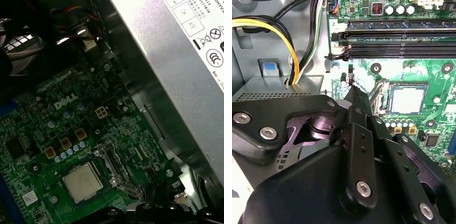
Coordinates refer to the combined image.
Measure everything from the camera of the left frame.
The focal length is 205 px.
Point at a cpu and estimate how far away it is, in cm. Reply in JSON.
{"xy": [82, 181], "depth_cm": 20.8}
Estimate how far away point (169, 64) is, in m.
0.081
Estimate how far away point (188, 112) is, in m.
0.079
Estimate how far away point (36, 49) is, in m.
0.157
